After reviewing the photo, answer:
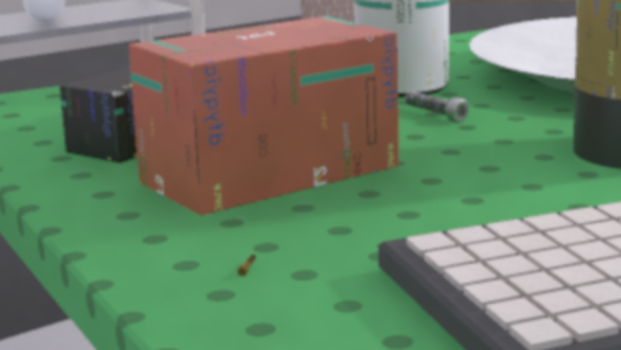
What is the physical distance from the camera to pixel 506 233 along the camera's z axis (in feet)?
1.61

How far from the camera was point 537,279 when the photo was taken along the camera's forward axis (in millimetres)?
442

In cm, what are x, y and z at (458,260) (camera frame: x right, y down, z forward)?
(6.0, 3.5, 46.5)

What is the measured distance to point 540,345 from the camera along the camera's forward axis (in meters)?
0.39

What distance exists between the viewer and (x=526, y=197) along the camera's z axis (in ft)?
1.92

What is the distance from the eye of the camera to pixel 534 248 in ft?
1.55

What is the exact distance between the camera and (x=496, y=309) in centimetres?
41.9

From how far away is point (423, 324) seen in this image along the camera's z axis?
17.68 inches

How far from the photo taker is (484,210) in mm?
569

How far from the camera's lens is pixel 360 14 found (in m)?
0.79

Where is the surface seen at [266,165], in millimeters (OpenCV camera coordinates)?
(-22, -5, 593)

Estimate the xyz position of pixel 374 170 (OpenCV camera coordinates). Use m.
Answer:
(0.035, -0.002, 0.634)
